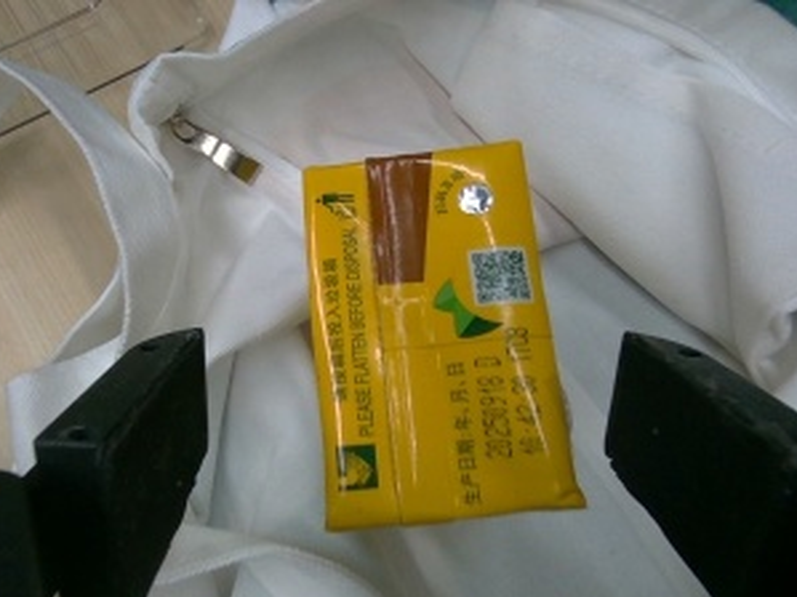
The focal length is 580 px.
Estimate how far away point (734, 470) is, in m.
0.070
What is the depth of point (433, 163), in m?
0.102
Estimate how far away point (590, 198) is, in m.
0.192
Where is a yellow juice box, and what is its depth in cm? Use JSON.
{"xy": [443, 419], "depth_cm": 9.1}
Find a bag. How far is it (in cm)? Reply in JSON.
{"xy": [723, 161], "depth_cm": 17.1}
